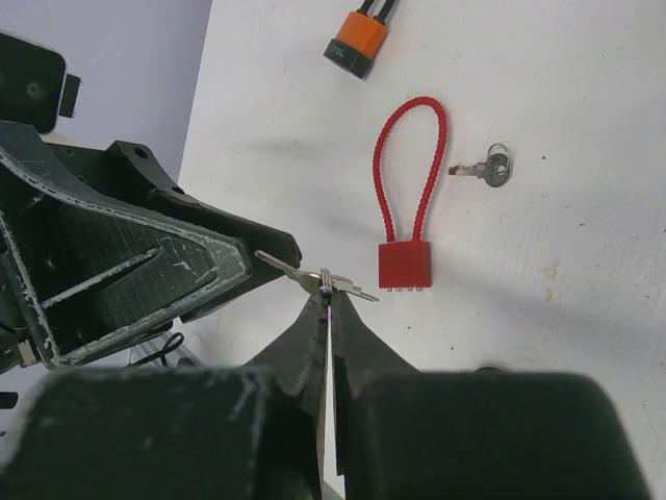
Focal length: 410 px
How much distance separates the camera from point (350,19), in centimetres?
I'd estimate 33 cm.
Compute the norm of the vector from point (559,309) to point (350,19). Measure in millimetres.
268 mm or so.
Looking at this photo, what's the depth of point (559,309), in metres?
Depth: 0.21 m.
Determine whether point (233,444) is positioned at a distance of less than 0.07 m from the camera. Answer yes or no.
Yes.
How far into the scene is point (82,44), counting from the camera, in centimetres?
57 cm.
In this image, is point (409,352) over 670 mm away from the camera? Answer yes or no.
No.
